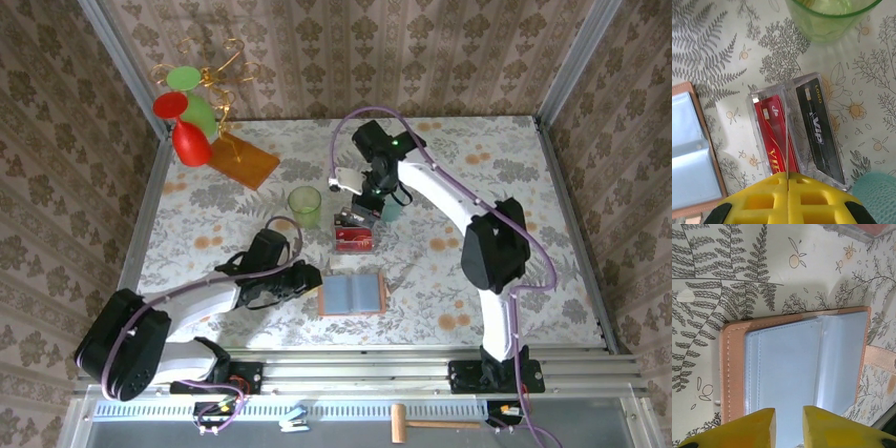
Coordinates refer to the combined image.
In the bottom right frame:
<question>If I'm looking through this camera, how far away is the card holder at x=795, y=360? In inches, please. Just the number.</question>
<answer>5.4</answer>
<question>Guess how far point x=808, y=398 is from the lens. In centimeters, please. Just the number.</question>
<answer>15.7</answer>
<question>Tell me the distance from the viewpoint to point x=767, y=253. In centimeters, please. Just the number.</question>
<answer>11.6</answer>
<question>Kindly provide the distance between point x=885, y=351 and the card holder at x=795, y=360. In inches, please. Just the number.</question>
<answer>4.9</answer>
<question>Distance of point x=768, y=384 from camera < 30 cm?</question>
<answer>yes</answer>
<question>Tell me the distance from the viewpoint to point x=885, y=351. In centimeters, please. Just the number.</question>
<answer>21.7</answer>
